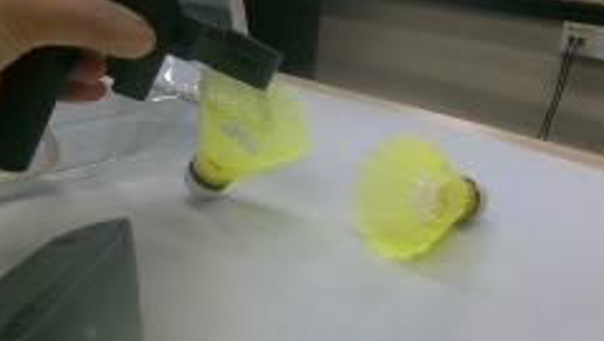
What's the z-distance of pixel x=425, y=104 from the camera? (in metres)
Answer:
1.715 metres
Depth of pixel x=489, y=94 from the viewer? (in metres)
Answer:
1.573 metres
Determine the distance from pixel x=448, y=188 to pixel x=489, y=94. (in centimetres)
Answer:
137.9 centimetres
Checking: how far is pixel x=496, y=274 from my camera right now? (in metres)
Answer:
0.275 metres
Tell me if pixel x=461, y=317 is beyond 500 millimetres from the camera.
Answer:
No
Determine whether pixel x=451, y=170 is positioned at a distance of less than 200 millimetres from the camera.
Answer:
No
